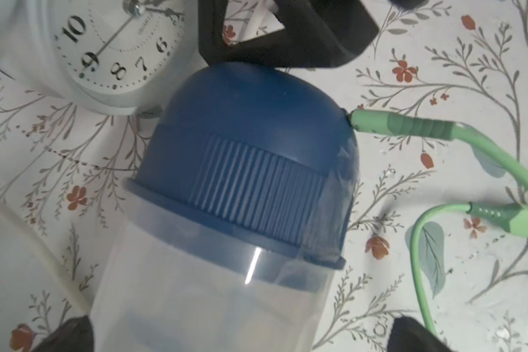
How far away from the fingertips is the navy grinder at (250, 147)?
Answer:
52 mm, roughly.
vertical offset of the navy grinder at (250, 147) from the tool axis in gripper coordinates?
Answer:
You'd move 46 mm up.
